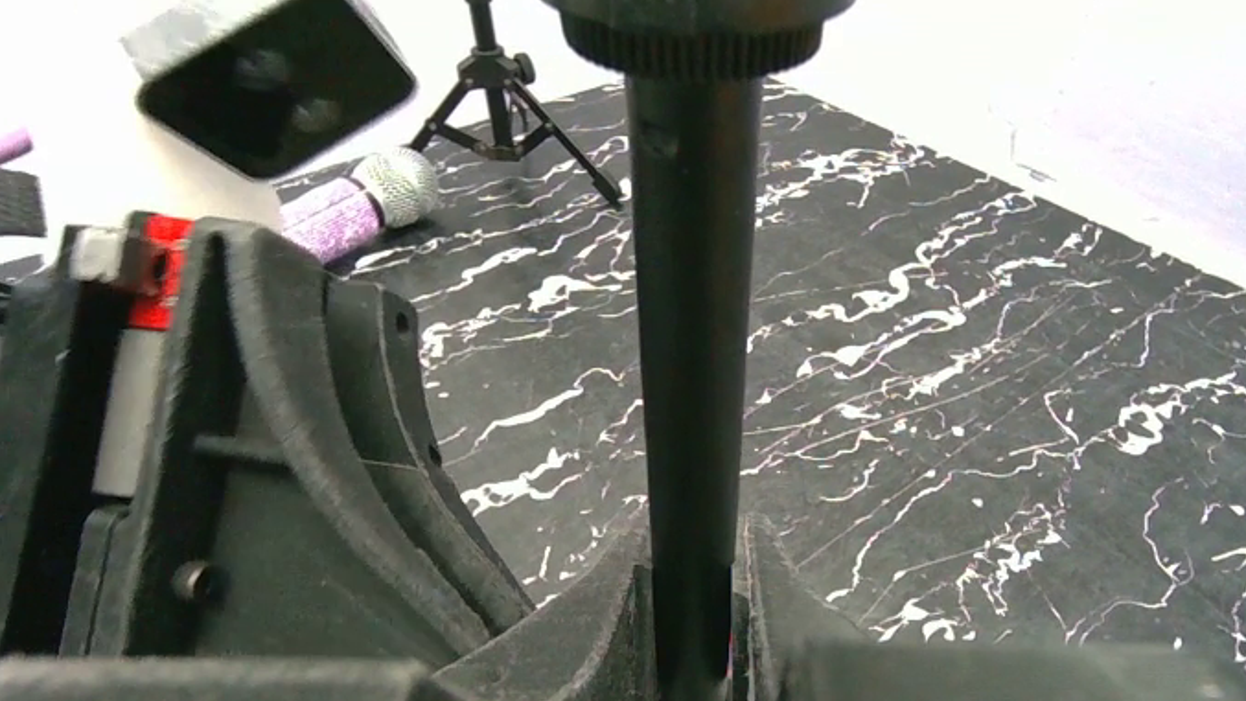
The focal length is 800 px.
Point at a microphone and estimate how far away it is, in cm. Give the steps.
Location: (380, 197)
Endpoints: (346, 177), (376, 236)
Size in the image = √((376 - 346)² + (236 - 177)²) = 66 px
Real size ≈ 4.1 cm
Distance = focal length · real size / size in the image = 800 · 4.1 / 66 = 49.7 cm
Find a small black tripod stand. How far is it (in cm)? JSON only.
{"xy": [494, 72], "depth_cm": 55.2}
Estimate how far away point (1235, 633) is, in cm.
33.0
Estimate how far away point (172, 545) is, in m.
0.127
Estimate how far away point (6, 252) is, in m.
0.513
